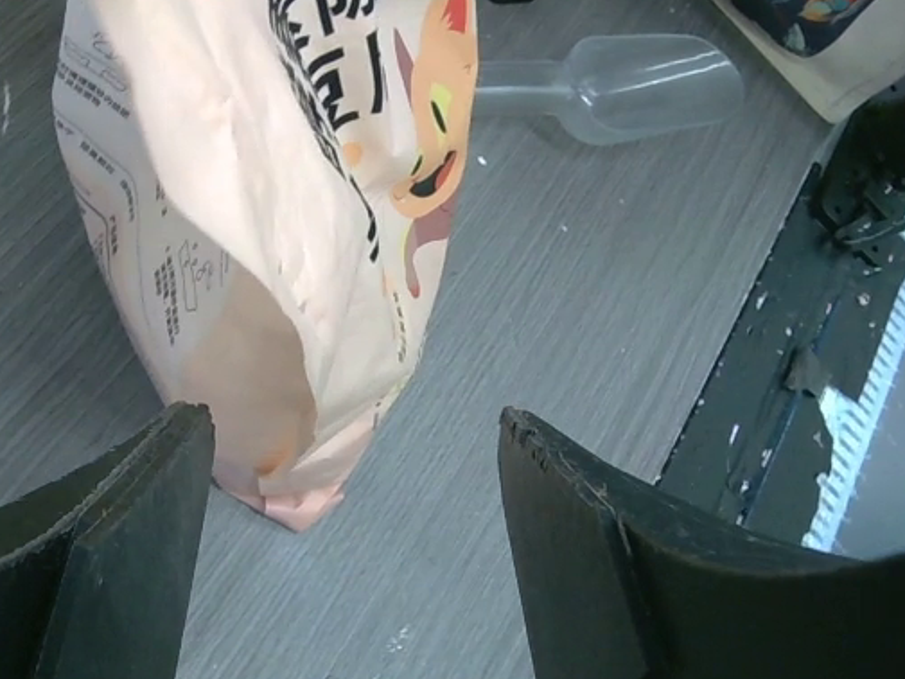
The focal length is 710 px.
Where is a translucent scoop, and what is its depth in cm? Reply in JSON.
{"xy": [622, 88], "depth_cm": 40.2}
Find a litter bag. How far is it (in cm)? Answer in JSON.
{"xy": [263, 94], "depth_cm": 14.6}
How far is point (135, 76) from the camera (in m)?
0.124
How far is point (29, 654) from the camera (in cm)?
6.7
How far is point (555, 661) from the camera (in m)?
0.107
